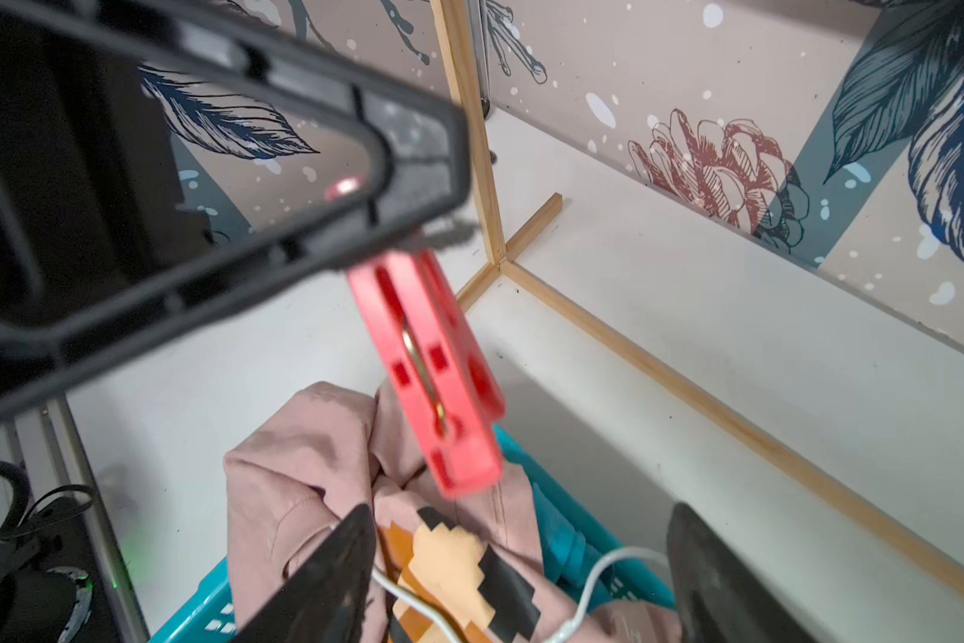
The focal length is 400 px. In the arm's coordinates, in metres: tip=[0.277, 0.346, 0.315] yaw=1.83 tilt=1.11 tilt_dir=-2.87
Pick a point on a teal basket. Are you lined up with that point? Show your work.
Teal basket: at (569, 534)
Spot straight below the gripper: (526, 575)
Error right in the picture ≈ 0.025 m
Error up in the picture ≈ 0.020 m
Picture right, in the arm's axes = (cos(yaw), sin(yaw)) = (cos(1.83), sin(1.83)) = (-0.256, 0.967)
Picture up, in the arm's axes = (-sin(yaw), cos(yaw)) = (-0.967, -0.256)
Move = error right * picture right + error up * picture up = 0.025 * (-0.256, 0.967) + 0.020 * (-0.967, -0.256) = (-0.026, 0.019) m
New position = tip + move = (0.277, 0.346) + (-0.026, 0.019) = (0.251, 0.365) m
Distance to move = sqrt((-0.026)^2 + 0.019^2) = 0.032 m
Lined up (within 0.02 m)? 0.032 >= 0.02, so no
